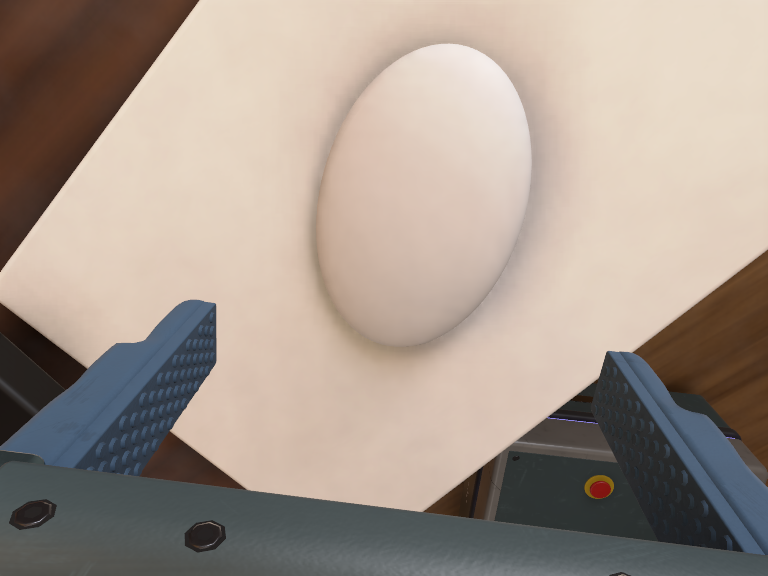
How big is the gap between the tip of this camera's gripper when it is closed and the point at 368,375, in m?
0.135

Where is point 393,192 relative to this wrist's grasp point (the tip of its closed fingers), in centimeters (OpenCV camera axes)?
(-0.3, -5.8, 6.3)

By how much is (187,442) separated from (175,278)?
0.326 feet

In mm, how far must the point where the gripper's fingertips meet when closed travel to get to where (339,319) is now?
125

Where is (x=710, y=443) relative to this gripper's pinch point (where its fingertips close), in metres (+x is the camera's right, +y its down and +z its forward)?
(0.063, 0.013, -0.044)

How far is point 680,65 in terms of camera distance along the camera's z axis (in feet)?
0.766

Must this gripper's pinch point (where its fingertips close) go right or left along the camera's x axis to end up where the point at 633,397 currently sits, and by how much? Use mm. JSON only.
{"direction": "right", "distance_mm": 55}

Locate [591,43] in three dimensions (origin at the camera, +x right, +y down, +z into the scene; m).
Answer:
(0.086, -0.102, 0.232)

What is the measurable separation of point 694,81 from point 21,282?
331 mm

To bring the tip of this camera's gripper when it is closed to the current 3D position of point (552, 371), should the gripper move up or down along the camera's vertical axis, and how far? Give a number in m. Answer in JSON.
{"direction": "down", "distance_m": 0.023}

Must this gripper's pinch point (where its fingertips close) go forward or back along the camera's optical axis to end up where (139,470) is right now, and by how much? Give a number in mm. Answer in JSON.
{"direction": "back", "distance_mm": 44}

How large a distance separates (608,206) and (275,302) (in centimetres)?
16.6

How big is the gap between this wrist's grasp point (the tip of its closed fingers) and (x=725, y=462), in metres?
0.081

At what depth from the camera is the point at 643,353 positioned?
112.0cm

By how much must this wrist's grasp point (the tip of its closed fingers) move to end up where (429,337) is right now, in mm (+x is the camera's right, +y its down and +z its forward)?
(15, 3, 99)

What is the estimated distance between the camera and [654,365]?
1128 millimetres

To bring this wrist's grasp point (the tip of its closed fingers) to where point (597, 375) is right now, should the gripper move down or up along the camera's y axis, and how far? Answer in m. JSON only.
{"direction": "down", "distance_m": 0.025}

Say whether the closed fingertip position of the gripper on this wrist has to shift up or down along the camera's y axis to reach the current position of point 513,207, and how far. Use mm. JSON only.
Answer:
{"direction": "up", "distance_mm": 52}

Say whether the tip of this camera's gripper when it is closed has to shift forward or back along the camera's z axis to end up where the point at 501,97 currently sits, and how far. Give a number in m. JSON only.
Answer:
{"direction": "forward", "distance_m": 0.047}

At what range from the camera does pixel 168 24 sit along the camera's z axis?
0.838 ft
